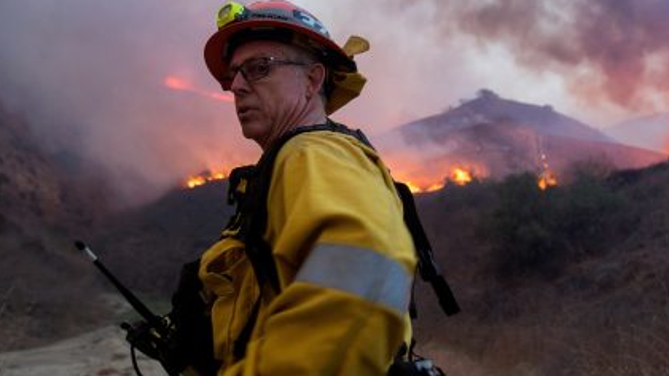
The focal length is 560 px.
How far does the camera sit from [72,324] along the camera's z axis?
16.4 metres

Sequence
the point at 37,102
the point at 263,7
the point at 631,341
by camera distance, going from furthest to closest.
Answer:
the point at 37,102
the point at 631,341
the point at 263,7

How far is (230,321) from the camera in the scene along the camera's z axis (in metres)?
1.51

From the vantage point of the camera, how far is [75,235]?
106ft

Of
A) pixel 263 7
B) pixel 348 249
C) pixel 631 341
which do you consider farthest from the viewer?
pixel 631 341

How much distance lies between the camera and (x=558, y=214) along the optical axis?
16.8m

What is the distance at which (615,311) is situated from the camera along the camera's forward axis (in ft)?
34.6

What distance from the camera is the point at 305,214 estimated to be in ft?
3.89

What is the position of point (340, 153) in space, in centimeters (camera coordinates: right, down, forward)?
(2, -9, 138)

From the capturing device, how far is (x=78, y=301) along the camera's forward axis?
59.4 feet

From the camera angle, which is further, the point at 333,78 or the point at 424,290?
the point at 424,290

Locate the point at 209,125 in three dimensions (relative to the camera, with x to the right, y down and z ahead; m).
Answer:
(-10.95, -5.58, 49.11)

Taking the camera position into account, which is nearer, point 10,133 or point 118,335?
point 118,335

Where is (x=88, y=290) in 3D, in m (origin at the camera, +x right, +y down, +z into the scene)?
(-8.87, 3.68, 20.69)

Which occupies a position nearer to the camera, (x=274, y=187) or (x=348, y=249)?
(x=348, y=249)

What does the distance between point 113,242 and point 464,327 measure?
23532 millimetres

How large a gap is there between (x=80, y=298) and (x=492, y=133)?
40.9 m

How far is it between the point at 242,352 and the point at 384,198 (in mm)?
544

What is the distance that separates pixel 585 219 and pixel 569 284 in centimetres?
342

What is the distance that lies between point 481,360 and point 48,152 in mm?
36195

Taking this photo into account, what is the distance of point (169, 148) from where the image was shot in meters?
46.5

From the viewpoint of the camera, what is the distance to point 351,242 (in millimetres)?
1122

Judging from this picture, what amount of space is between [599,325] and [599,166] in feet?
55.8
